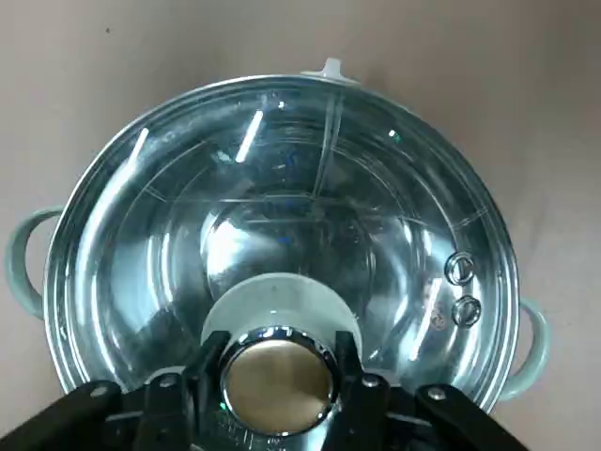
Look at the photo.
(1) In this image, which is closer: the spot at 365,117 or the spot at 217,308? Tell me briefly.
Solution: Closer: the spot at 217,308
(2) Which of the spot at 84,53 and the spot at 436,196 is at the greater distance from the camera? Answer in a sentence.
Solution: The spot at 84,53, it's more distant.
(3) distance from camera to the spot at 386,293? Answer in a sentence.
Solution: The spot at 386,293 sits about 9.4 inches away.
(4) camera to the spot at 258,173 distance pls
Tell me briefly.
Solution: Looks like 9.3 inches.
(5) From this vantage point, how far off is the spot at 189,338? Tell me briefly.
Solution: About 9.2 inches.
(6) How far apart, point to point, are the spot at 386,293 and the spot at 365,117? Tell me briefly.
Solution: 4.4 inches
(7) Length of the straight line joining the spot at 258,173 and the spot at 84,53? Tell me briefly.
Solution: Estimated: 7.4 inches.
